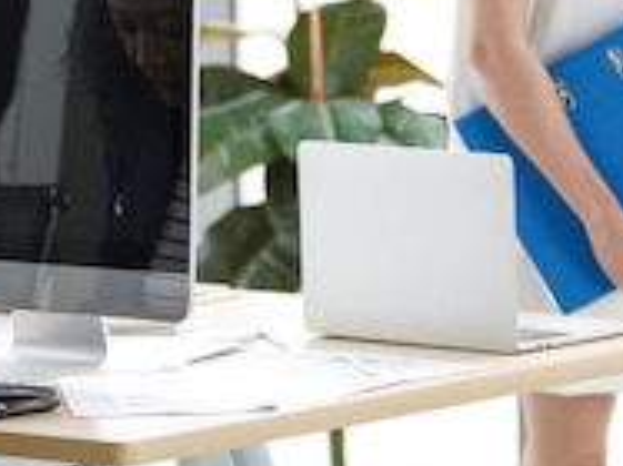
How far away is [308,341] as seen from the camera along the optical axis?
3.83 m

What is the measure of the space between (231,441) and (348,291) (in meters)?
0.52

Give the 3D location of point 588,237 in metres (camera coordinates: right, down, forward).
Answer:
(0.33, 0.01, 4.05)

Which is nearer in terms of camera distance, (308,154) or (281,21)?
(308,154)

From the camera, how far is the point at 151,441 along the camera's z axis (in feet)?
10.6

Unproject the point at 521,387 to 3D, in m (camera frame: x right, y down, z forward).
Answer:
(0.22, 0.16, 3.56)

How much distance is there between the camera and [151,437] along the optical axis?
127 inches

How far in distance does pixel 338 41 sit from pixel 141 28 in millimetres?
1517

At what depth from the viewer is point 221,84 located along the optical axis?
17.2 ft

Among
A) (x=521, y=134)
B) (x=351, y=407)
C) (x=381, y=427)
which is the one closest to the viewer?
(x=351, y=407)

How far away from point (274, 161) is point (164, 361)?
4.93ft

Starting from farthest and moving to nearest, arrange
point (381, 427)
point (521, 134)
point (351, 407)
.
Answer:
point (381, 427)
point (521, 134)
point (351, 407)

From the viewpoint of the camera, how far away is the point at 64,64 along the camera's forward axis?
12.3 feet

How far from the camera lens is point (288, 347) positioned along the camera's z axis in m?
3.78

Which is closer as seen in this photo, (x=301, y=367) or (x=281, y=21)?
(x=301, y=367)

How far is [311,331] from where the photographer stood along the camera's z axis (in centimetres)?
388

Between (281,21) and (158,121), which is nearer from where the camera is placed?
(158,121)

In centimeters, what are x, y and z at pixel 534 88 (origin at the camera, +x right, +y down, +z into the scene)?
(27, -17, 400)

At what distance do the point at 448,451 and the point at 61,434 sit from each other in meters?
2.55

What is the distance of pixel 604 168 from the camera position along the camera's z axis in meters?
4.05

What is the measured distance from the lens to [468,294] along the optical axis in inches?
144

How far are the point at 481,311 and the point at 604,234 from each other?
409 millimetres

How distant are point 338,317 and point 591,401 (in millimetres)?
513
